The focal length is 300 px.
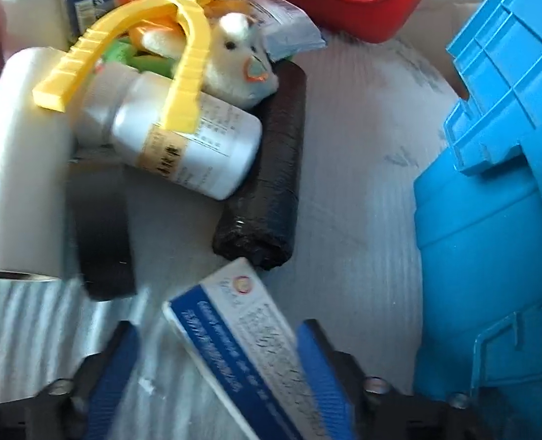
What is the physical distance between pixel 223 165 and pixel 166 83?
4.4 cm

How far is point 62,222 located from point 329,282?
13.6 cm

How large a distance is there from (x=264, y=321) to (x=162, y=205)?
76 mm

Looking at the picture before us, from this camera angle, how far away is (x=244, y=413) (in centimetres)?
10.3

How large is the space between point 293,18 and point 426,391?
25.8 cm

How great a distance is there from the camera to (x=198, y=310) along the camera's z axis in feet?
0.374

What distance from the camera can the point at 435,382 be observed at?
136 mm

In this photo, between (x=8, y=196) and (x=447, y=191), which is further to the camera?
(x=447, y=191)

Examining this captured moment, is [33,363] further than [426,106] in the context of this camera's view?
No

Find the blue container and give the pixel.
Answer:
(519, 204)

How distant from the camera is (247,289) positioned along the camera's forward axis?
0.406ft

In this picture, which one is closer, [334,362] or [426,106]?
[334,362]

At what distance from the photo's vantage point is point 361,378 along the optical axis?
0.081 meters

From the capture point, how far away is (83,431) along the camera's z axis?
5.0cm

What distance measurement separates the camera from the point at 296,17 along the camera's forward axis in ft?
0.623

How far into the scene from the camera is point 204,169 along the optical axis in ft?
0.400

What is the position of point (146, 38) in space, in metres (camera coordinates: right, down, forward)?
(-0.060, -0.097, 0.129)

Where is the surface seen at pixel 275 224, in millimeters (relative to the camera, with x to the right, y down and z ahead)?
(2, 2, 134)

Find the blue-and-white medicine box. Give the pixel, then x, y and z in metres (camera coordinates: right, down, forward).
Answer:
(254, 382), at (-0.005, 0.064, 0.109)
